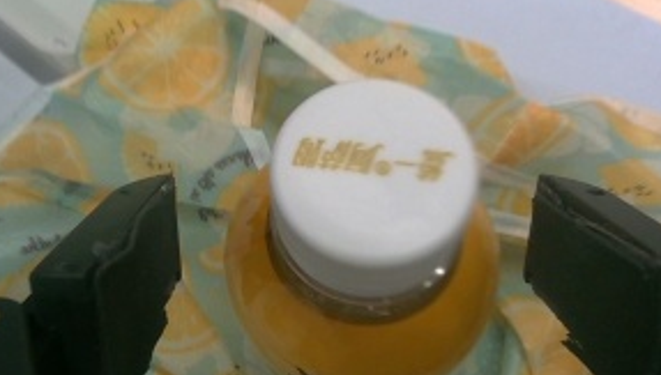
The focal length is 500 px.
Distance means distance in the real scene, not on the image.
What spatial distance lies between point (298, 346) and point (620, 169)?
0.448 feet

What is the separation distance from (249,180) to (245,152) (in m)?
0.010

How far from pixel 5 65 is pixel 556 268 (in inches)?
12.25

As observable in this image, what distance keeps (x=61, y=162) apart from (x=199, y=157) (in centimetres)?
5.7

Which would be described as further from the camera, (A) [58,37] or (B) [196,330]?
(A) [58,37]

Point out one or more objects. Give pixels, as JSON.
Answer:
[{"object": "white cap", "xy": [365, 178]}]

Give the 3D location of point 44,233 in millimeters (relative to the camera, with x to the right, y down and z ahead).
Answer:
(-106, 17, 182)

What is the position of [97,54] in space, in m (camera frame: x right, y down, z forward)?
(-0.097, -0.056, 0.203)

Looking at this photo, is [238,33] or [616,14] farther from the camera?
[616,14]

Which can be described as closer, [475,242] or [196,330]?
[475,242]

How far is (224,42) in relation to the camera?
0.186 meters

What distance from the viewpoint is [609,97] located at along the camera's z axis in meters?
0.273

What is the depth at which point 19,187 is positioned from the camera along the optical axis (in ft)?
0.633

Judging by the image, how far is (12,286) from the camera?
178 mm

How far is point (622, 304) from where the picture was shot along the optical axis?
0.075 meters

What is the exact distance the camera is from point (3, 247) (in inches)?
6.86

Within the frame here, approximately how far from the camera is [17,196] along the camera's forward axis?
191 millimetres

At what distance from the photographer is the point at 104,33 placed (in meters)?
0.203
